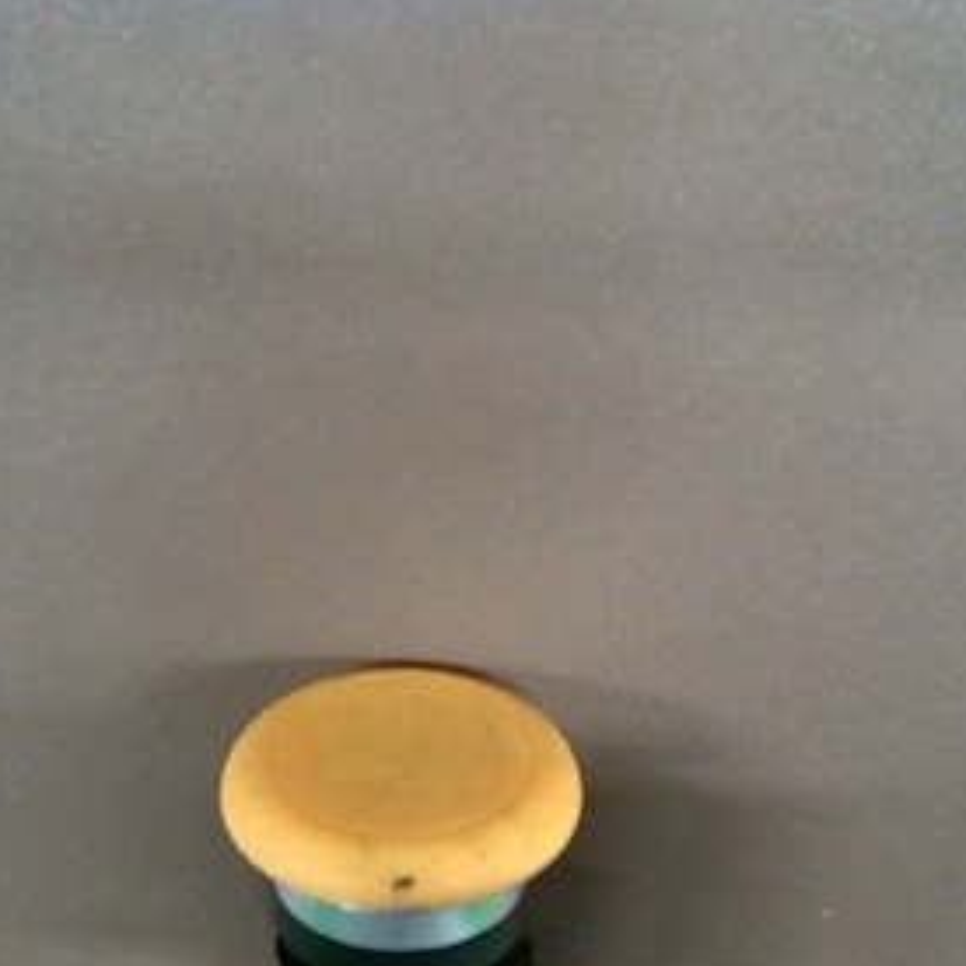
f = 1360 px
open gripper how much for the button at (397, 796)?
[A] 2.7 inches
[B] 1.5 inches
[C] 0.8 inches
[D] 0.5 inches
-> [B] 1.5 inches
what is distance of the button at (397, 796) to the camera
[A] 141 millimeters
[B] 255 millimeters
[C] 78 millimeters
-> [A] 141 millimeters
